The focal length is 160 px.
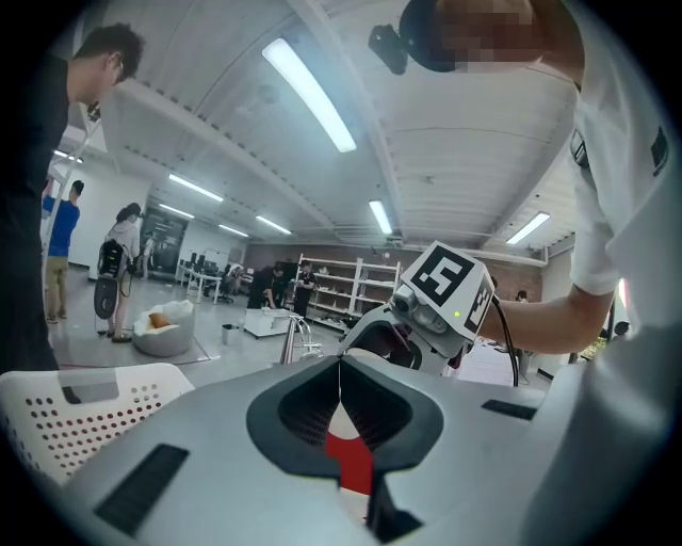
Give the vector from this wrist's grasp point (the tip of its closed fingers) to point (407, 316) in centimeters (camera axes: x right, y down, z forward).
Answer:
(7.3, -0.6, 7.0)

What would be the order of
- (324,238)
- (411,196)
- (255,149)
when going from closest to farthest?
(255,149)
(411,196)
(324,238)

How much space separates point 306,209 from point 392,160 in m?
2.21

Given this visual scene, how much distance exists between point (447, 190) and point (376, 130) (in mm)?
1568

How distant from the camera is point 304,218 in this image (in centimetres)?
431.7

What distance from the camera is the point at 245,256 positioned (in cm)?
512.5

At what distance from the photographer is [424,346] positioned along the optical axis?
0.16 metres

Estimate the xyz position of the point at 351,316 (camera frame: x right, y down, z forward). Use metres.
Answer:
(0.309, 1.028, 4.050)

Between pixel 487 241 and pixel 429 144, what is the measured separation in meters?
2.73

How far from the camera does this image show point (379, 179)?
2.33 meters

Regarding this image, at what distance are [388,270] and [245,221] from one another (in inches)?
181.03

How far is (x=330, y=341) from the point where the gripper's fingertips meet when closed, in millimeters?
3581

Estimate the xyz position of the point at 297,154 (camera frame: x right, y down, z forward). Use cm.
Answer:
(-61.3, -182.2, 203.4)

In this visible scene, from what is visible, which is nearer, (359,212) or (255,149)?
(255,149)

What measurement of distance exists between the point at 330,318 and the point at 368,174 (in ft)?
12.03

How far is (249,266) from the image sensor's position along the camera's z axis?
16.363 feet

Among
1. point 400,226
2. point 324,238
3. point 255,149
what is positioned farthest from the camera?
point 324,238

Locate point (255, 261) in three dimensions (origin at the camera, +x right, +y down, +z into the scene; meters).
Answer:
(-2.791, -0.478, 5.022)

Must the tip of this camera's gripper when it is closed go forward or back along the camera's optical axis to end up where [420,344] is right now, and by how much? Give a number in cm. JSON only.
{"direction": "forward", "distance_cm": 5.1}

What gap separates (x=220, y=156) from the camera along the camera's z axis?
6.660ft

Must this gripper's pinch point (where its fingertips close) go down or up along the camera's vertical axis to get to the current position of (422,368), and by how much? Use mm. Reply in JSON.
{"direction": "down", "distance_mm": 49}

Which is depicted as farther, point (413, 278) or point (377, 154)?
point (377, 154)

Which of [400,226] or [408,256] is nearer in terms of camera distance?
[400,226]

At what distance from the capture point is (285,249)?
509.0cm

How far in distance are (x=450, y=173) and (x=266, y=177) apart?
9.596 ft

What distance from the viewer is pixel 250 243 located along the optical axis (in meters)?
5.12

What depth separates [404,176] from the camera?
83.30 inches
